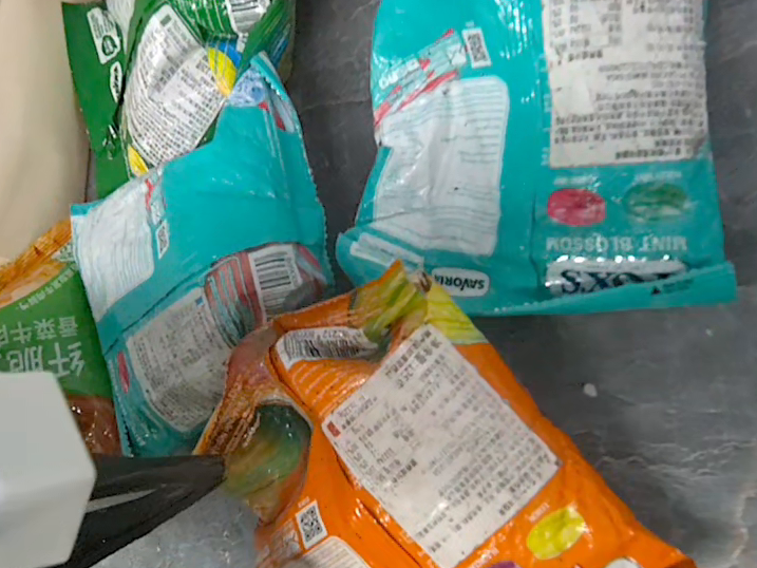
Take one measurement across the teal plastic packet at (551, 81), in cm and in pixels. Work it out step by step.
True size: about 11.0 cm
Edge pixels: (372, 94), (704, 71)
Apparent size = sqrt((704 - 372)^2 + (94 - 71)^2) = 333 px
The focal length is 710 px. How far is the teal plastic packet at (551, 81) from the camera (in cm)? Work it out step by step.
Depth = focal length * true size / apparent size = 710 * 11.0 / 333 = 23.5 cm
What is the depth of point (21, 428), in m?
0.137
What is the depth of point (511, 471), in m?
0.214
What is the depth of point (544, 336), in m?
0.255
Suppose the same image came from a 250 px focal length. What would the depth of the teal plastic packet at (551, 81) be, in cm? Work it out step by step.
Depth = focal length * true size / apparent size = 250 * 11.0 / 333 = 8.3 cm
